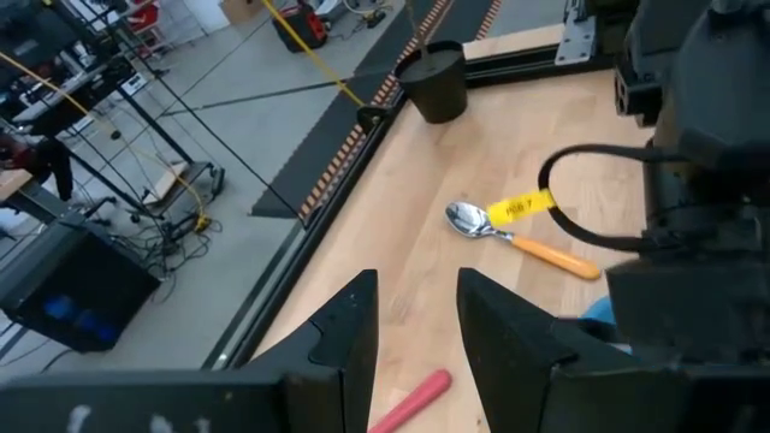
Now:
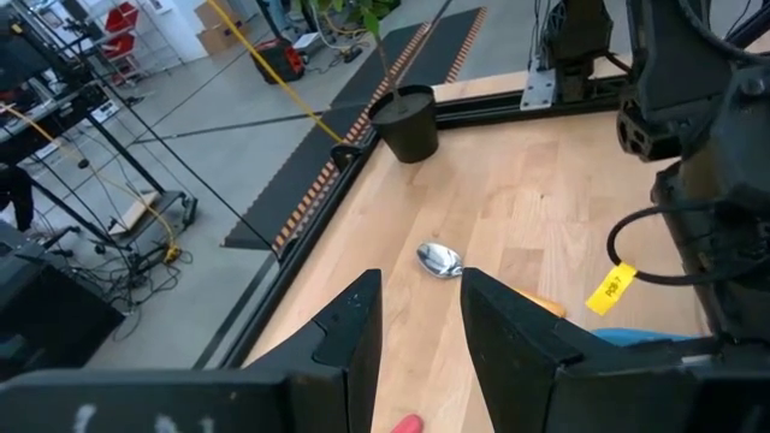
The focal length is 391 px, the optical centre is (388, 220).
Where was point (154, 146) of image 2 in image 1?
[182, 117]
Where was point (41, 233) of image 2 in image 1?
[81, 204]
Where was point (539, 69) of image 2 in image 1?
[577, 20]
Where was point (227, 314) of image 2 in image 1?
[257, 280]
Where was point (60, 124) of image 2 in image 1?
[93, 96]
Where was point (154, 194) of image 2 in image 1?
[183, 164]
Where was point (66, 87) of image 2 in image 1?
[96, 59]
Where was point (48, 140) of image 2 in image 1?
[83, 112]
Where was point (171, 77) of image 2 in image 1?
[195, 49]
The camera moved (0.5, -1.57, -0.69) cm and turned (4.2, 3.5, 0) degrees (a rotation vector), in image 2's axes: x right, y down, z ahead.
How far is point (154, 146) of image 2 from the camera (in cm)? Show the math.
In image 1: (182, 117)
Lens distortion: small
Corrected for the turn = (182, 117) rotated by (-4.2, -3.5, 0) degrees = (154, 144)
Disparity in y = 144 - 146 = -2 px, too small to triangulate
Depth by eye ≈ 408.8 cm
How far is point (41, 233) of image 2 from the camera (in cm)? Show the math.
In image 1: (81, 204)
Lens distortion: small
Corrected for the turn = (81, 204) rotated by (-4.2, -3.5, 0) degrees = (41, 233)
Disparity in x = 41 - 41 = 0 px, too small to triangulate
Depth by eye ≈ 310.9 cm
